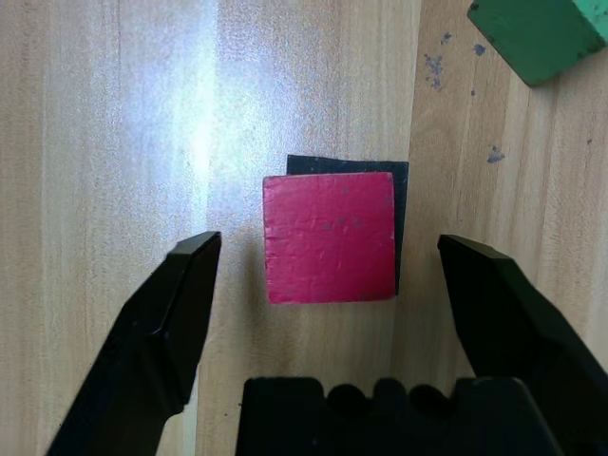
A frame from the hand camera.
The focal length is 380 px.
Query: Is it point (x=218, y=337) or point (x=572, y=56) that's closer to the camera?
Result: point (x=572, y=56)
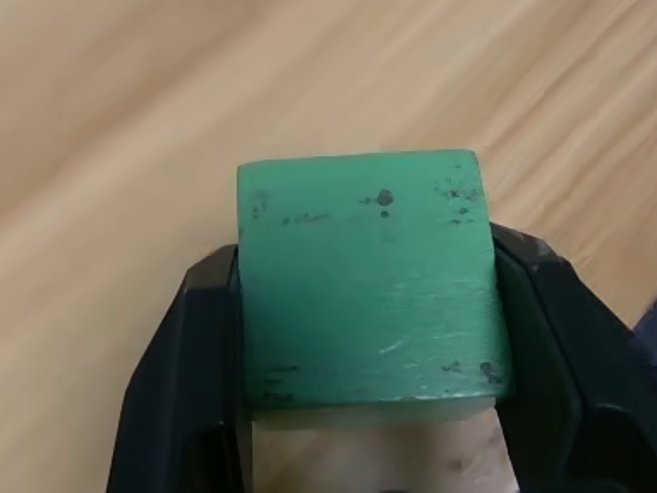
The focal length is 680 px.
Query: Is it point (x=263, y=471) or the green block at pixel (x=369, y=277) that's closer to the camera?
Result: the green block at pixel (x=369, y=277)
